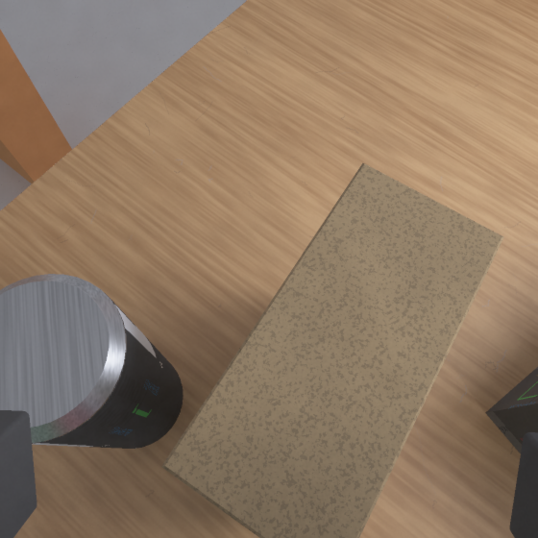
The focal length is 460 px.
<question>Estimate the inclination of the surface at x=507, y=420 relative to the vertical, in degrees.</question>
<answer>0 degrees</answer>
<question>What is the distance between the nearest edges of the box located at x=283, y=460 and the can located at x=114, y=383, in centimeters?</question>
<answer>3 cm</answer>
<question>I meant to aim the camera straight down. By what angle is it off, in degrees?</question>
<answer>22 degrees</answer>
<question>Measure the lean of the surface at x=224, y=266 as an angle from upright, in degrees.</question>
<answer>90 degrees</answer>
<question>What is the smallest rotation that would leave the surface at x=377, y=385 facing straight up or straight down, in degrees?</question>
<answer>0 degrees</answer>
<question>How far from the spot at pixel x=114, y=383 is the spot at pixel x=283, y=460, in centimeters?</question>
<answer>6 cm</answer>
